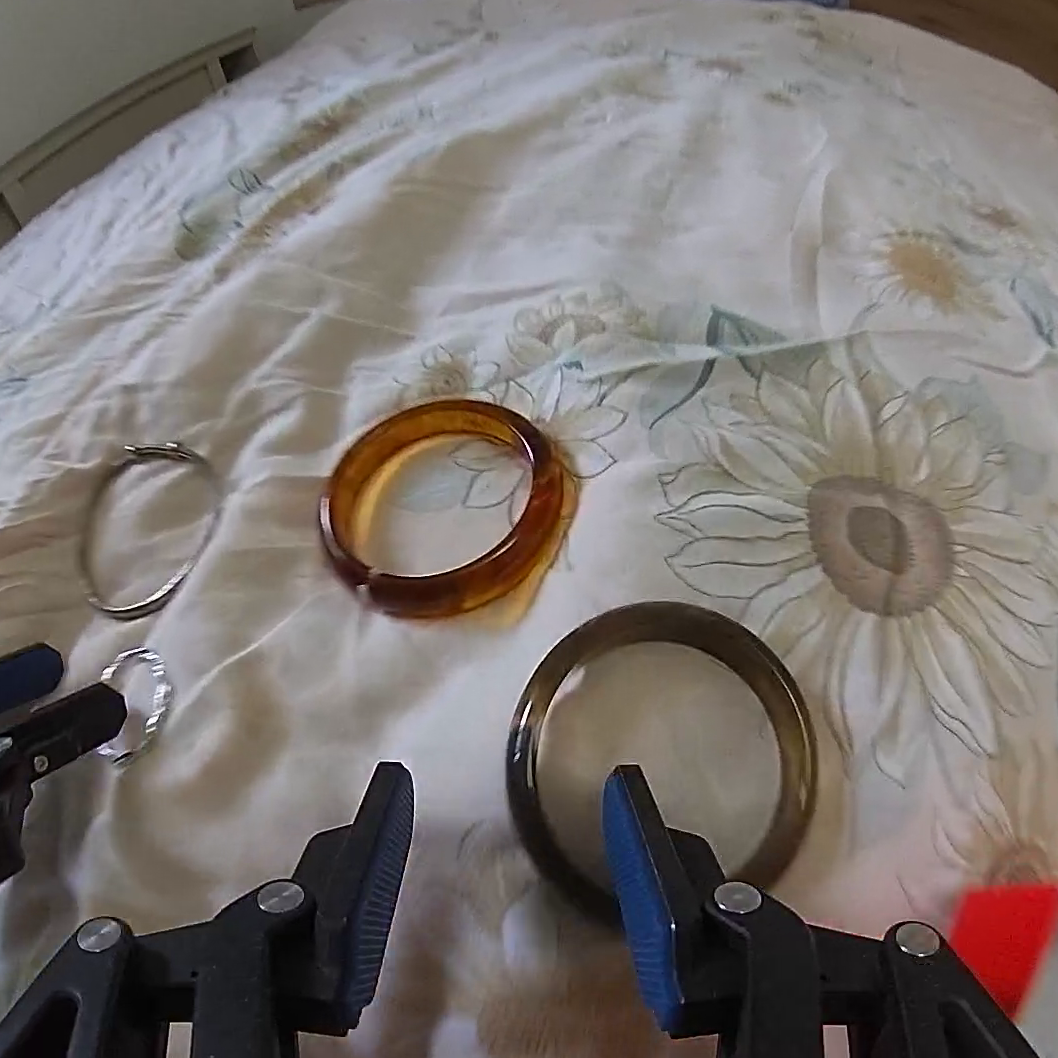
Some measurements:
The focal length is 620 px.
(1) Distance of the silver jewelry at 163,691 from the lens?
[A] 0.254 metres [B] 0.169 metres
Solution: B
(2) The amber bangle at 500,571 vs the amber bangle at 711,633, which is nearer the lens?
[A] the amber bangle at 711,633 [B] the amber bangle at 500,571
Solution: A
